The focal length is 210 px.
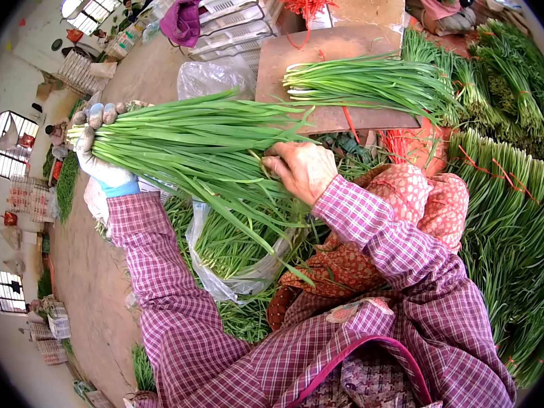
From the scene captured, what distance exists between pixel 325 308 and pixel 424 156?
70.6 cm

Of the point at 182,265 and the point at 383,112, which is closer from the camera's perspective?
the point at 182,265

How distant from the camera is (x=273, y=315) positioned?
47.7 cm

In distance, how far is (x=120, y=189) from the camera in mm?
239

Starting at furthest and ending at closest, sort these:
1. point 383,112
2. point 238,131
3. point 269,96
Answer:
point 269,96, point 383,112, point 238,131

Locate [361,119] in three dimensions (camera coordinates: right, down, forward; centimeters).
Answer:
(20.1, -18.8, 41.0)

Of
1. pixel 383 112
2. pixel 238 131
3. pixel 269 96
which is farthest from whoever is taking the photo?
pixel 269 96

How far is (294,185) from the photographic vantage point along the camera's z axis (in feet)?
0.909

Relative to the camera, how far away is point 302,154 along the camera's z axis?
0.267m

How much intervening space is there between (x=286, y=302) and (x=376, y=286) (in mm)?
230

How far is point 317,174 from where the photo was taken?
26.2cm

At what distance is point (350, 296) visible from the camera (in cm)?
36.5

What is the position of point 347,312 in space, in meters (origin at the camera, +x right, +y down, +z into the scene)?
(0.111, 0.161, 0.264)

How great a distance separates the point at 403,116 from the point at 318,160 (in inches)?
11.89

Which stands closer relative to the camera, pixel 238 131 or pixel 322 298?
pixel 238 131

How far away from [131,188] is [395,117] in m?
0.534

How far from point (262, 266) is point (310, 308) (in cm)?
23.9

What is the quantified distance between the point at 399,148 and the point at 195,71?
92.3 centimetres

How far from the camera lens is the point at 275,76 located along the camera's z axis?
0.514 m

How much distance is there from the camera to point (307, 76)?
16.55 inches

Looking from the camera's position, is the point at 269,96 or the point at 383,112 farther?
the point at 269,96

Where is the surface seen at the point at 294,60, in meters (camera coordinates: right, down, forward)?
(0.065, -0.423, 0.506)

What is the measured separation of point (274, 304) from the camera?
0.494 meters
